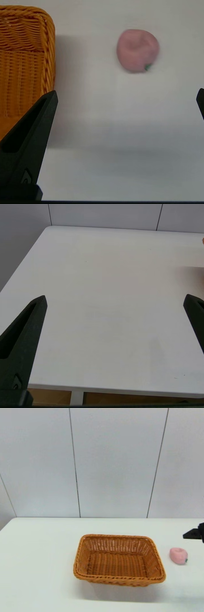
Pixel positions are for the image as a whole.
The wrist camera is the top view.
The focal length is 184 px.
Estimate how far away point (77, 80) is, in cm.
32.8
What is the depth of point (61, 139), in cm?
32.7
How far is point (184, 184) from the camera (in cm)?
31.1
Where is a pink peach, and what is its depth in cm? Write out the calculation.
Location: (138, 50)
Opposite edges: (128, 71), (144, 30)
Size in pixels = √((144 − 128)² + (71 − 30)²) = 44 px
Physical size ≈ 6.7 cm
Distance = focal length × physical size ÷ size in pixels = 184 × 6.7 ÷ 44 = 28.0 cm
